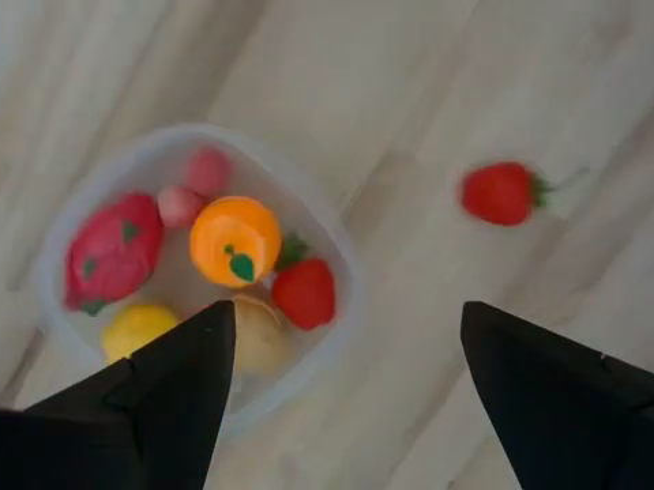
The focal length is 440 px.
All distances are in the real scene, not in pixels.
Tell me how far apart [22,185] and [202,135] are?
11.7 cm

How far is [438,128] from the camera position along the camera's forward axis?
0.287m

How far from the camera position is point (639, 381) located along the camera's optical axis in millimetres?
67

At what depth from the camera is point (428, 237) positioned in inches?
11.84

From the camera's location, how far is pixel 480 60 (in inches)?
11.06

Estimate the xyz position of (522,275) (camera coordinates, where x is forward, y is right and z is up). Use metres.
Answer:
(0.314, 0.137, -0.022)

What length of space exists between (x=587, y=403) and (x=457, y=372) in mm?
274

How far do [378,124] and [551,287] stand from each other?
0.170 metres

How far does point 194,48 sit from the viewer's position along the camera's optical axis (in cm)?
26.0

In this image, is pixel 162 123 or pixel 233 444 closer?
pixel 162 123

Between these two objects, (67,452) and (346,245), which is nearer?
(67,452)

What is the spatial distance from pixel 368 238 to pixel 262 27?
14.6 centimetres

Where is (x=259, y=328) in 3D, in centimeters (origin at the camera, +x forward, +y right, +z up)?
(26.2, -4.1, -5.0)

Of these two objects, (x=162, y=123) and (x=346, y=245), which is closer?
(x=162, y=123)

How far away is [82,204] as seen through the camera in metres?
0.266

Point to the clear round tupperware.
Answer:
(173, 276)

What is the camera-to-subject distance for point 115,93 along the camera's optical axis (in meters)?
0.261

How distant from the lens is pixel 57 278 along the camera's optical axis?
0.282m
